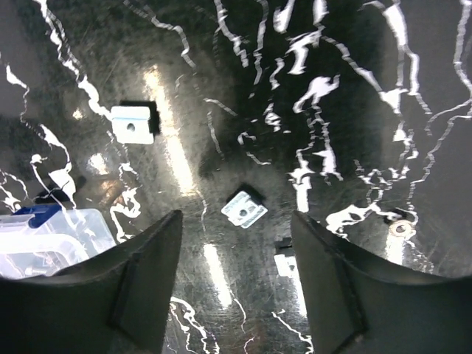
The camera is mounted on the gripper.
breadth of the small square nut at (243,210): 1.9cm.
